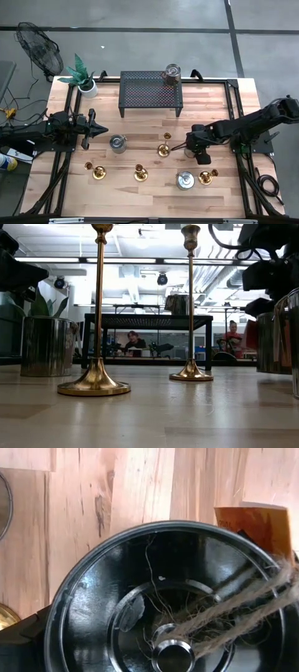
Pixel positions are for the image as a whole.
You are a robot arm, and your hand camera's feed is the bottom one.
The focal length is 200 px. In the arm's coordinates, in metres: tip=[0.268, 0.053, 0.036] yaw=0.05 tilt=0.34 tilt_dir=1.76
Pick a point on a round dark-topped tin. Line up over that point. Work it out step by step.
Round dark-topped tin: pixel (174, 604)
Spot straight below the gripper: (165, 594)
Offset right in the picture ≈ 0.001 m
Offset up in the picture ≈ 0.004 m
Picture right, in the arm's axes = (cos(yaw), sin(yaw)) = (cos(0.05), sin(0.05)) = (0.999, 0.050)
Picture up, in the arm's axes = (-sin(yaw), cos(yaw)) = (-0.050, 0.999)
Move = offset right · picture right + offset up · picture up = 0.001 · (0.999, 0.050) + 0.004 · (-0.050, 0.999) = (0.001, 0.004) m
Target = tip + move = (0.268, 0.053) + (0.001, 0.004) = (0.269, 0.057) m
Distance to move = √(0.001² + 0.004²) = 0.004 m
Lined up already (within 0.02 m)? 0.004 < 0.02, so yes
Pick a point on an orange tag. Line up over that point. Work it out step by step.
Orange tag: pixel (255, 525)
Spot straight below the gripper: (165, 594)
Offset right in the picture ≈ 0.035 m
Offset up in the picture ≈ 0.033 m
Picture right, in the arm's axes = (cos(yaw), sin(yaw)) = (cos(0.05), sin(0.05)) = (0.999, 0.050)
Picture up, in the arm's axes = (-sin(yaw), cos(yaw)) = (-0.050, 0.999)
Move = offset right · picture right + offset up · picture up = 0.035 · (0.999, 0.050) + 0.033 · (-0.050, 0.999) = (0.033, 0.035) m
Target = tip + move = (0.268, 0.053) + (0.033, 0.035) = (0.301, 0.088) m
Distance to move = √(0.033² + 0.035²) = 0.048 m
Lined up already (within 0.02 m)? 0.048 ≥ 0.02, so no
